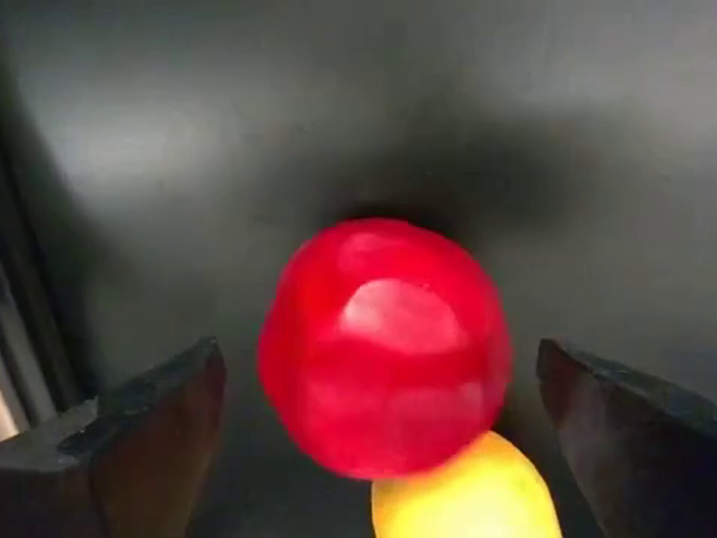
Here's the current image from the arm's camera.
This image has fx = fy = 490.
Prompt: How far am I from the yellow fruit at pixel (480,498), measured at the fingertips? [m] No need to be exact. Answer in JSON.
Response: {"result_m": 0.06}

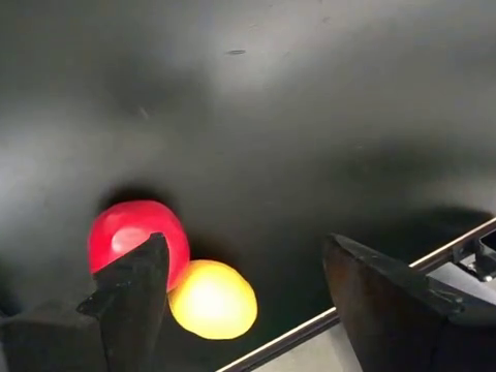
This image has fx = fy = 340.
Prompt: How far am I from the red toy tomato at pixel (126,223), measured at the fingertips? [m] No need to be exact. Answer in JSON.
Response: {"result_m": 0.12}

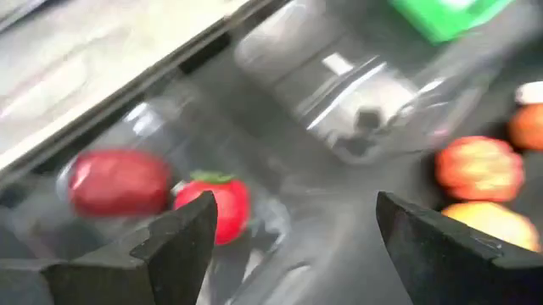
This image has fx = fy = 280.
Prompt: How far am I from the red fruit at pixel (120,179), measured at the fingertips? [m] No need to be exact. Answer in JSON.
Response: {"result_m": 0.20}

